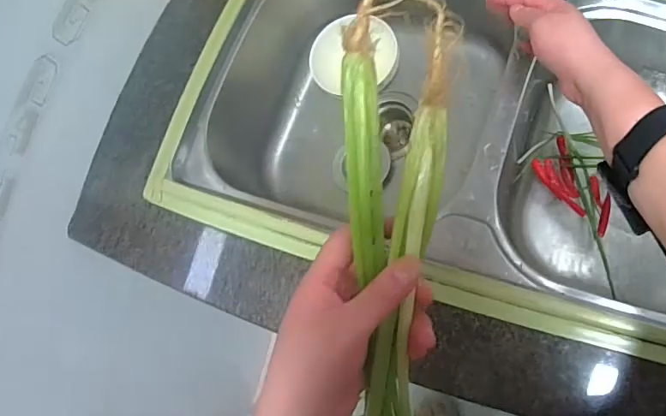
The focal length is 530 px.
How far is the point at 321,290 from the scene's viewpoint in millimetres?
308

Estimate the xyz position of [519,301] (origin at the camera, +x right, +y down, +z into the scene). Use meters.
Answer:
(0.174, 0.089, 0.469)

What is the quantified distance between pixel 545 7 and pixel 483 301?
0.914ft

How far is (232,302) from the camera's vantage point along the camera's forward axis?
1.912ft

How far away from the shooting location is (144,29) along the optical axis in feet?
2.357

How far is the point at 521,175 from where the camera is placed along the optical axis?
604 millimetres

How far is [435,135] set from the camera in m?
0.295

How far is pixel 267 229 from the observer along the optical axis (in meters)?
0.588

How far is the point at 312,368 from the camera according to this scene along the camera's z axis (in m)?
0.275

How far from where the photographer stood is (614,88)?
0.334 meters

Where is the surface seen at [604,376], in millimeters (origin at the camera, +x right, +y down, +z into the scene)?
(245, 158, 423)

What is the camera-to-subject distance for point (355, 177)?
11.74 inches

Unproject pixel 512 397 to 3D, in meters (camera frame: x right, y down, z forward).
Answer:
(0.164, 0.181, 0.454)

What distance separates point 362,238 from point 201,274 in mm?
344
